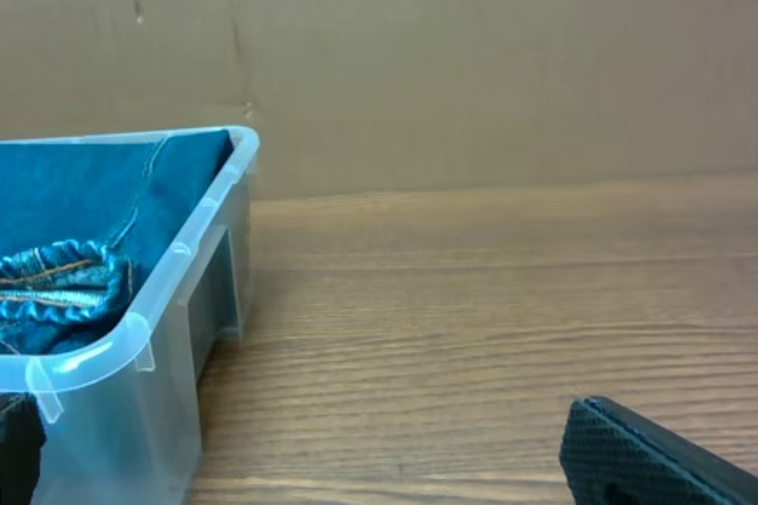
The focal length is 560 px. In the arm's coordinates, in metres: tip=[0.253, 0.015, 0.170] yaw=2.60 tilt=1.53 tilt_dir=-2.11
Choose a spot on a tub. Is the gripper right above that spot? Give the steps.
Tub: at (151, 332)
Spot straight below the gripper: below the image
Gap right in the image ≈ -0.064 m
Gap up in the image ≈ 0.106 m
Image right, in the arm's axes = (cos(yaw), sin(yaw)) = (cos(2.60), sin(2.60)) = (-0.857, 0.516)
Image up, in the arm's axes = (-sin(yaw), cos(yaw)) = (-0.516, -0.857)
Move = gap right × image right + gap up × image up = -0.064 × (-0.857, 0.516) + 0.106 × (-0.516, -0.857) = (0.000, -0.124) m
Target = tip + move = (0.253, 0.015) + (0.000, -0.124) = (0.253, -0.109) m
Length of the move = √(0.000² + (-0.124)²) = 0.124 m
Lined up (within 0.02 m)? 0.124 ≥ 0.02, so no
